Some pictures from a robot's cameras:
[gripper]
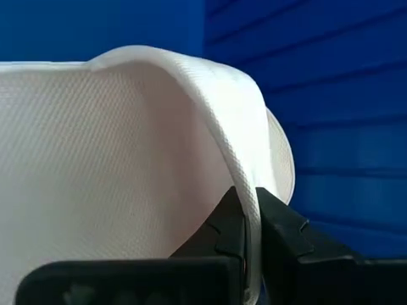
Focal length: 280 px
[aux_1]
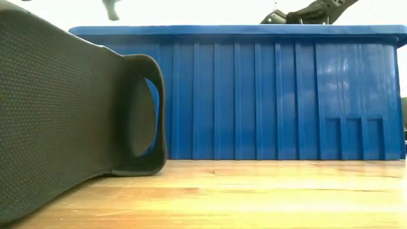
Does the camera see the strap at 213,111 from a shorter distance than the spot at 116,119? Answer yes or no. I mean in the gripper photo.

yes

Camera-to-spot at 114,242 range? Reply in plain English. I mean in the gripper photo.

Looking through the camera, the spot at 114,242 is about 140 mm away.

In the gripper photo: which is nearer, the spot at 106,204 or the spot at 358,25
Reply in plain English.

Comparing the spot at 106,204 with the spot at 358,25, the nearer to the camera is the spot at 106,204.

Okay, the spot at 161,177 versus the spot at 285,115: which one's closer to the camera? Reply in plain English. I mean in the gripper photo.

In the comparison between the spot at 161,177 and the spot at 285,115, the closer to the camera is the spot at 161,177.

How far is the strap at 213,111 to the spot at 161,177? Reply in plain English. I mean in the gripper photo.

The distance from the strap at 213,111 to the spot at 161,177 is 62 mm.

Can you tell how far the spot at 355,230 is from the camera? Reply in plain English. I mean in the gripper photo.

The spot at 355,230 has a depth from the camera of 163 mm.

